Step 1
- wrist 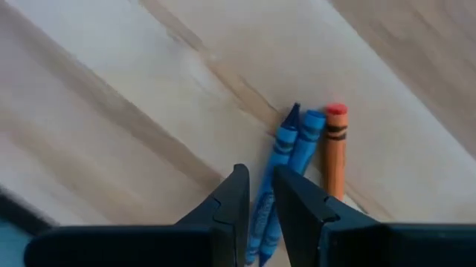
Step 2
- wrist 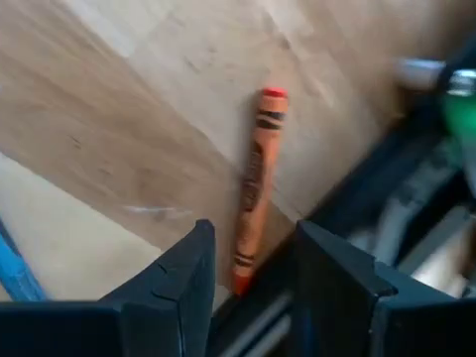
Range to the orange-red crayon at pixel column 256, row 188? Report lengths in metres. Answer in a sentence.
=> The depth is 0.131 meters.
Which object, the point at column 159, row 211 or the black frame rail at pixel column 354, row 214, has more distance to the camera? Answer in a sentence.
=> It's the black frame rail at pixel column 354, row 214.
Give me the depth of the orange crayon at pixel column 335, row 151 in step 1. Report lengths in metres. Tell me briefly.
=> Around 0.109 meters.
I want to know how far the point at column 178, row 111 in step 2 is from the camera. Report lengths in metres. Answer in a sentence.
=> It's about 0.110 meters away.
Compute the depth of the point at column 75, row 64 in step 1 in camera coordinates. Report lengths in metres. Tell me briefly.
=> Roughly 0.110 meters.
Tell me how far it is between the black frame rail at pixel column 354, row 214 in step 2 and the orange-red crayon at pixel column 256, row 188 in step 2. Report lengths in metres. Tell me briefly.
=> Approximately 0.048 meters.
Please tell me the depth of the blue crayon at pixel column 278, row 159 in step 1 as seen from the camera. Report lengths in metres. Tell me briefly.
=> 0.110 meters, roughly.
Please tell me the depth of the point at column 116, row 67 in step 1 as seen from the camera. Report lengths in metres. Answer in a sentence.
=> I'd say 0.109 meters.
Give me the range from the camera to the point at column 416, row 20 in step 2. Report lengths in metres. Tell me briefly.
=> Maybe 0.135 meters.
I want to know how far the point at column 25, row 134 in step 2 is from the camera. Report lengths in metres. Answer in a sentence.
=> It's roughly 0.093 meters from the lens.
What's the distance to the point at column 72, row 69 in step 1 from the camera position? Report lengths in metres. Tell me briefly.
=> Around 0.111 meters.
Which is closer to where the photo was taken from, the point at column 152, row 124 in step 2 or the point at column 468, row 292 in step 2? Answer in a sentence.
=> I'd say the point at column 152, row 124 in step 2.
